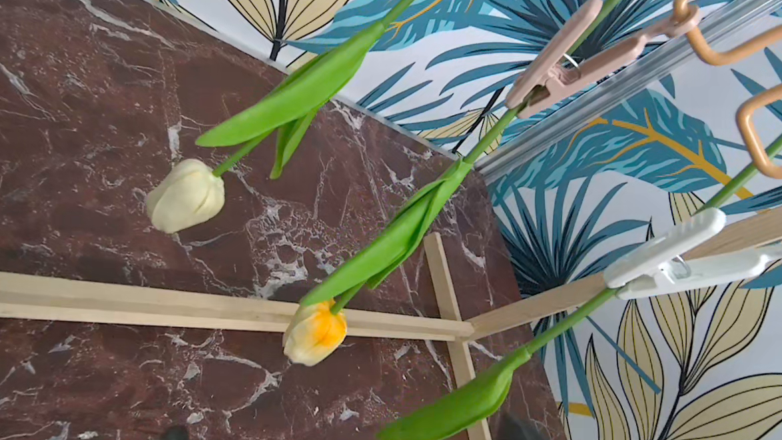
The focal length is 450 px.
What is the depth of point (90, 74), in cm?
40.6
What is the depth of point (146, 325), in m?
0.346
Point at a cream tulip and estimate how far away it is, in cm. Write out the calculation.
Pixel: (186, 205)
Edge pixels: (158, 229), (212, 171)
Size in the image = √((212 - 158)² + (229 - 171)²) = 79 px
Physical size ≈ 4.7 cm
Distance = focal length × physical size / size in the image = 450 × 4.7 / 79 = 26.8 cm
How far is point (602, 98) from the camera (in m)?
0.813
